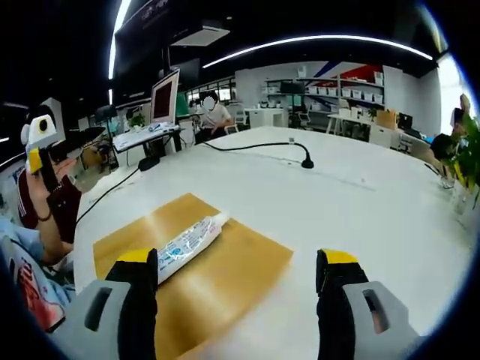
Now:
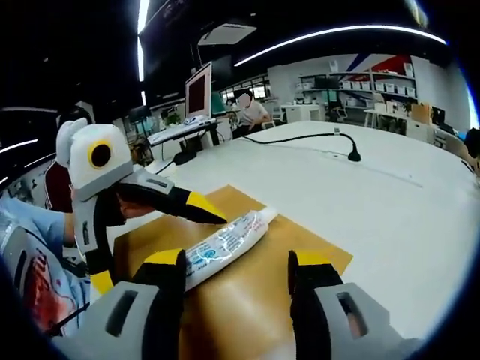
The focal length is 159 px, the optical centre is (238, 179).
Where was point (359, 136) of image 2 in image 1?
[317, 143]
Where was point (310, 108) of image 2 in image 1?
[274, 112]
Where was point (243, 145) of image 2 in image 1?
[203, 151]
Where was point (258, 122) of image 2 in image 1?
[221, 125]
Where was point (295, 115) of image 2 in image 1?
[257, 119]
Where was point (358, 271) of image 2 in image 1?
[301, 264]
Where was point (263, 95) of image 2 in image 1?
[228, 97]
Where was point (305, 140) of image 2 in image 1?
[261, 148]
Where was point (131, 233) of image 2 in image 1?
[106, 238]
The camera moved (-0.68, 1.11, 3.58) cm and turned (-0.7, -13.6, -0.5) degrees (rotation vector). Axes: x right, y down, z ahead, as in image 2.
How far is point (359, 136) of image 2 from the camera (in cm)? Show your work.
Same point in image 1: (317, 143)
Lens distortion: too large to triangulate
Depth: about 49.9 cm
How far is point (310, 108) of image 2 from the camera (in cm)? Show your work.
Same point in image 1: (274, 112)
Lens distortion: too large to triangulate
Depth: about 301.1 cm
